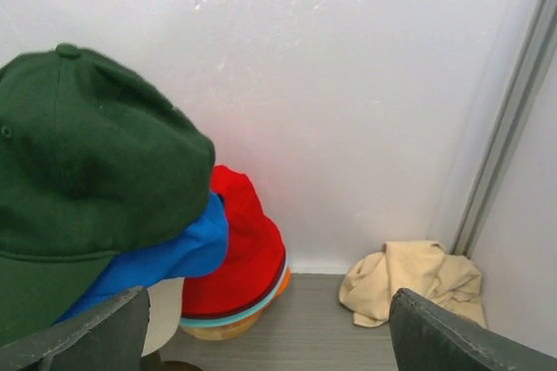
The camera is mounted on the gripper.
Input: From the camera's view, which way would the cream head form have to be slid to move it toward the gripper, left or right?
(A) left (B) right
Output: (B)
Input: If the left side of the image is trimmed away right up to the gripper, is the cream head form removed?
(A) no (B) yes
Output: (B)
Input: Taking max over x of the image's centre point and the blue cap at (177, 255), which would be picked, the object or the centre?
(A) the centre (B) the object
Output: (A)
